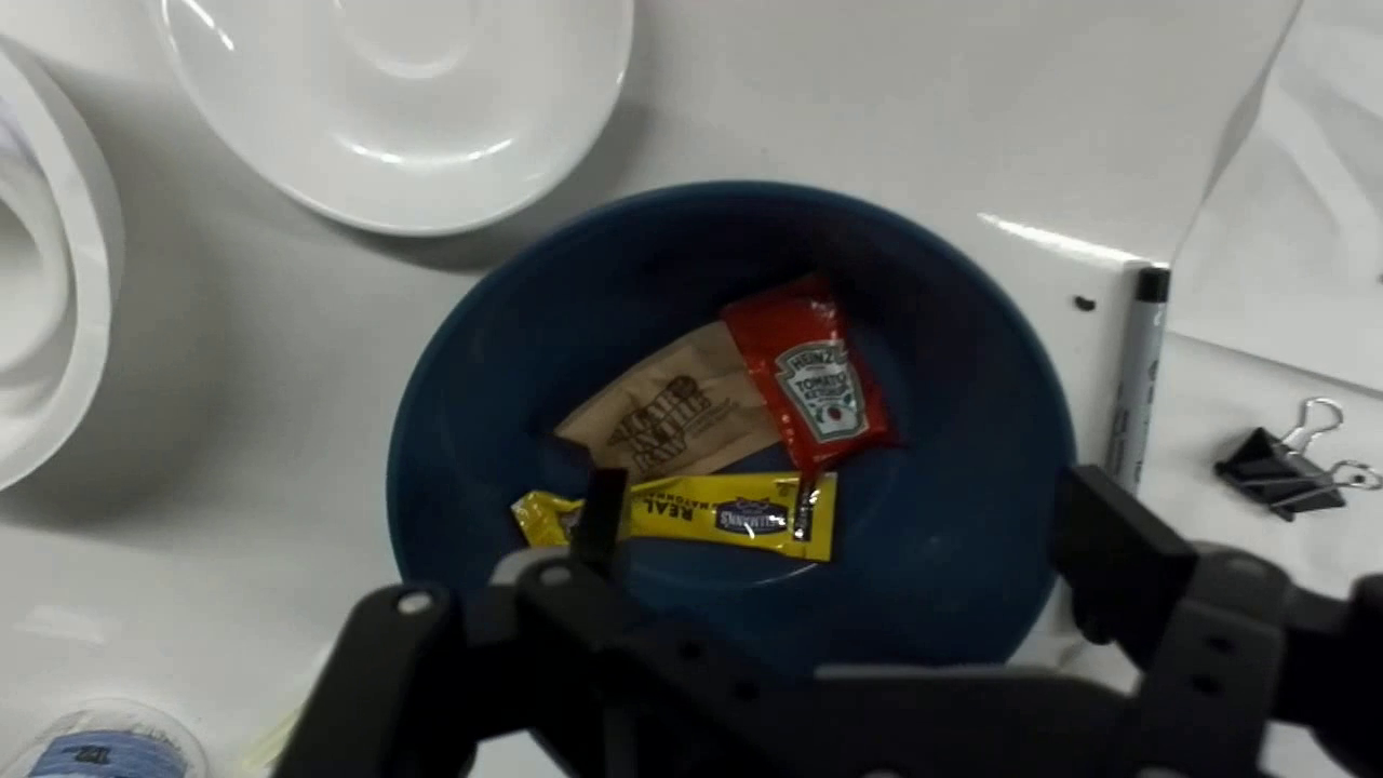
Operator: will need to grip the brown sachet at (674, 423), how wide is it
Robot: I'd put it at 5.4 cm.
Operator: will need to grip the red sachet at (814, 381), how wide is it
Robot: I'd put it at 2.8 cm.
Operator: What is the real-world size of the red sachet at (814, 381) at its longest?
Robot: About 5.7 cm, I think.
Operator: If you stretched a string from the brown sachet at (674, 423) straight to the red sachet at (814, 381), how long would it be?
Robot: Estimated: 4.4 cm.
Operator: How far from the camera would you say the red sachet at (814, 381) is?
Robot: Estimated at 23.6 cm.
